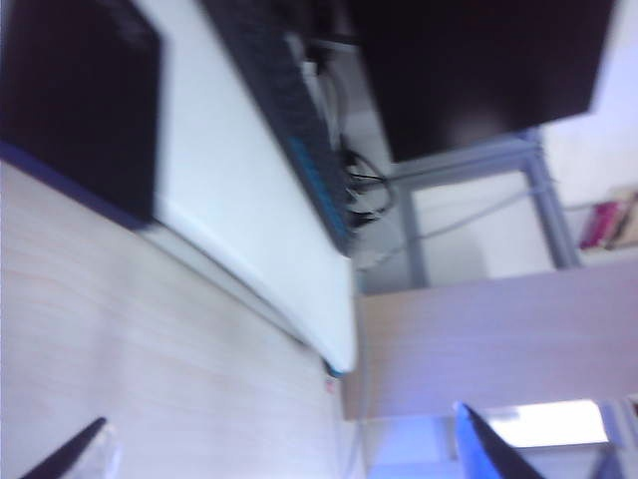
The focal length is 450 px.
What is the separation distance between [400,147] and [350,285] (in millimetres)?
251

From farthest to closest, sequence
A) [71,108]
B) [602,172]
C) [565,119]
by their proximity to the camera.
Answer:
[602,172]
[565,119]
[71,108]

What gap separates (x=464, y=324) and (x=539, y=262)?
249mm

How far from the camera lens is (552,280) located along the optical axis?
0.705 m

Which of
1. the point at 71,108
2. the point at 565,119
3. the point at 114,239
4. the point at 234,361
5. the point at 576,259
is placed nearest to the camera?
the point at 71,108

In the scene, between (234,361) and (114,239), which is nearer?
(114,239)

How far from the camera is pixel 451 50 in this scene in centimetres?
58.9

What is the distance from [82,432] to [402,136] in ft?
2.251

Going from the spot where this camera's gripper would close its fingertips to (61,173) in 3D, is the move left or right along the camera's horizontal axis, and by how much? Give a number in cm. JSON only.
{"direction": "left", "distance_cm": 8.4}

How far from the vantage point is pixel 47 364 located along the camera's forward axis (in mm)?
221

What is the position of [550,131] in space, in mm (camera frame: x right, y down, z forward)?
(469, -230, 957)

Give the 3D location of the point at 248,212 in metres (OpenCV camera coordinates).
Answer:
(-0.061, -0.022, 0.349)

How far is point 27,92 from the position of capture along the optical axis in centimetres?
15.2

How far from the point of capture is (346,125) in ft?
2.728

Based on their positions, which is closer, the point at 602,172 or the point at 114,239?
the point at 114,239

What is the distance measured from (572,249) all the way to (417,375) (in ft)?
1.266

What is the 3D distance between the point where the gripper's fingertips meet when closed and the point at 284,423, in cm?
42.3

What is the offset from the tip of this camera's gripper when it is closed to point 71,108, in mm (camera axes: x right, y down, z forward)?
(-87, -88, 76)

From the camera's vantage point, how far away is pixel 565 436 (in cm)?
73.5

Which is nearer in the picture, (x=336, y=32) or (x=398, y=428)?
(x=336, y=32)

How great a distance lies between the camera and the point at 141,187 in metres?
0.202

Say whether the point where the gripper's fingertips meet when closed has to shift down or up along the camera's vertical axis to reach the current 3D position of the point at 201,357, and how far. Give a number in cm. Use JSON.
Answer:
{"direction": "down", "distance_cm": 5.3}

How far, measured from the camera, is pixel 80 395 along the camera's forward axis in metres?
0.236

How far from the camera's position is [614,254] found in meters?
1.486

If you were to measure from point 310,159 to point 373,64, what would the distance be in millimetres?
204

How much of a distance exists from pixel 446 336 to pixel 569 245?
318 millimetres

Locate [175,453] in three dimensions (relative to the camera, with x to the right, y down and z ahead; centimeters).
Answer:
(-10.1, 14.2, 30.4)
